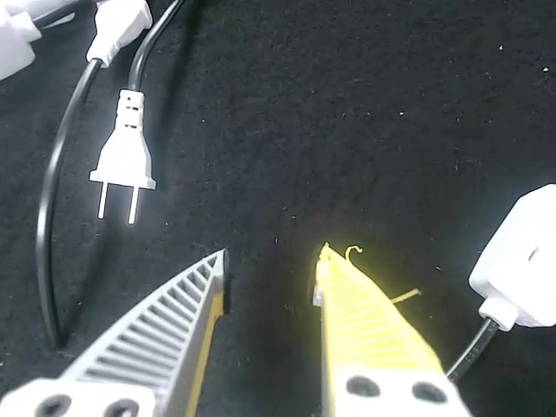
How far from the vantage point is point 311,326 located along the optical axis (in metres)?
0.152

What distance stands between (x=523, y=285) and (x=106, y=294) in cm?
15.4

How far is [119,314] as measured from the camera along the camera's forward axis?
153mm

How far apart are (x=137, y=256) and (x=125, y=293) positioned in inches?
0.58

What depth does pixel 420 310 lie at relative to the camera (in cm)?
15.4

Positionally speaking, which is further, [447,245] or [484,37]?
[484,37]

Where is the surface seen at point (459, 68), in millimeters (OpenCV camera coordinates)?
(90, -63, 186)

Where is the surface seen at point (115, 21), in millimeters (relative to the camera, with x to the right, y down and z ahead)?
(-67, -80, 174)

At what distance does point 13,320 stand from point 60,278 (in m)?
0.022

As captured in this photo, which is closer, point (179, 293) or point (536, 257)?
point (179, 293)

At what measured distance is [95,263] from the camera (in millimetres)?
158

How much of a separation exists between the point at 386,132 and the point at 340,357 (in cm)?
11.9

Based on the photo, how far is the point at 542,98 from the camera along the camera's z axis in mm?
182

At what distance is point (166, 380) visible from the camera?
0.073m

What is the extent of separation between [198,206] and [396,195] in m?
0.084

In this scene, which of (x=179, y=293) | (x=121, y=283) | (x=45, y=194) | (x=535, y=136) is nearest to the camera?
(x=179, y=293)

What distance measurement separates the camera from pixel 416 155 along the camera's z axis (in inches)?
6.80

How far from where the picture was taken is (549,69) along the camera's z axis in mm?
186

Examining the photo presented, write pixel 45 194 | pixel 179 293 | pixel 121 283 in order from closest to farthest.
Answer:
pixel 179 293
pixel 45 194
pixel 121 283

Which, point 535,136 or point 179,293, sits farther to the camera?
point 535,136

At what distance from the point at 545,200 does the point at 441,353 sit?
0.069 metres

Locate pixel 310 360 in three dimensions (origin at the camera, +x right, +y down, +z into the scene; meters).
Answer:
(0.016, 0.059, 0.149)

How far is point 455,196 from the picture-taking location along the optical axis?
0.167 m
